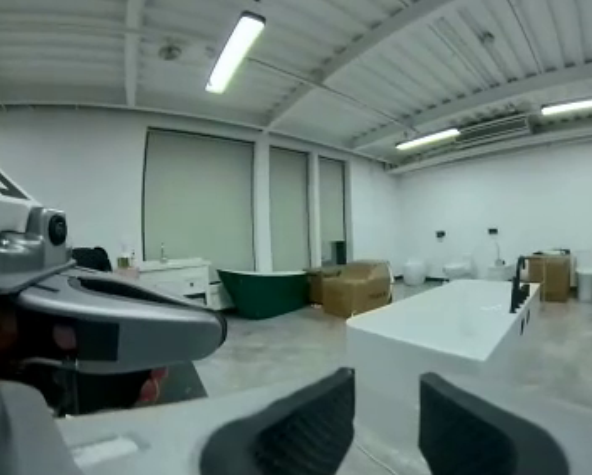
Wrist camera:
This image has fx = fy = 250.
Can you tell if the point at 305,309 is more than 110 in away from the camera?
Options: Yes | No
Yes
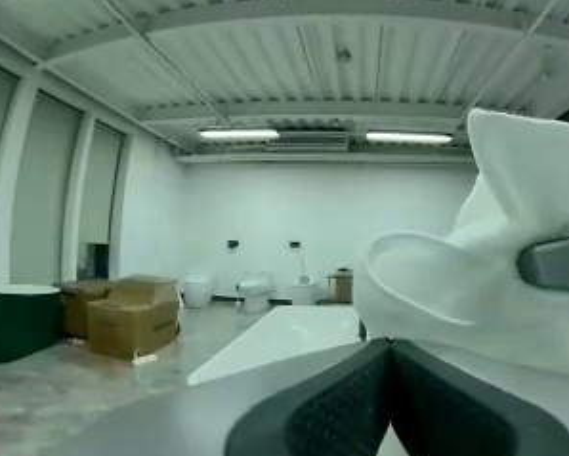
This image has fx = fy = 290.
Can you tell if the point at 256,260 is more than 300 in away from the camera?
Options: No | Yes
No
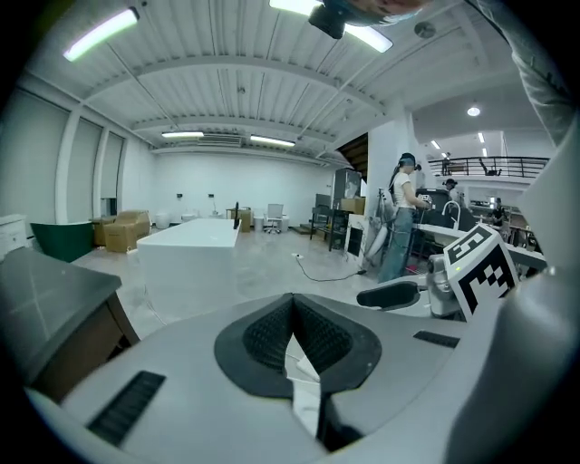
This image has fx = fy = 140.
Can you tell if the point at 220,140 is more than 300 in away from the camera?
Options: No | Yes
No
